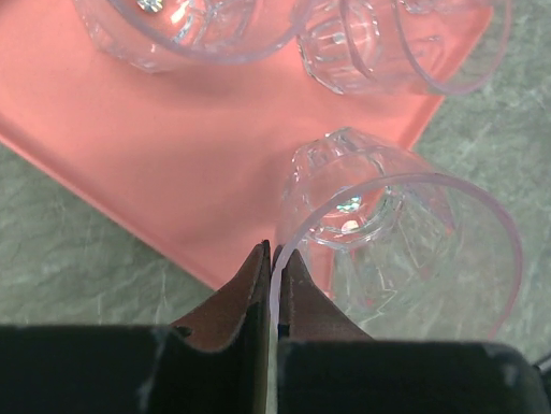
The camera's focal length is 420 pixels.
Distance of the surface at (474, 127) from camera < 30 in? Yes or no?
Yes.
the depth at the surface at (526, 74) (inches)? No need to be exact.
Measured from the camera, the surface at (526, 74) is 15 in away.
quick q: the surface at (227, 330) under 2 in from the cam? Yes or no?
No.
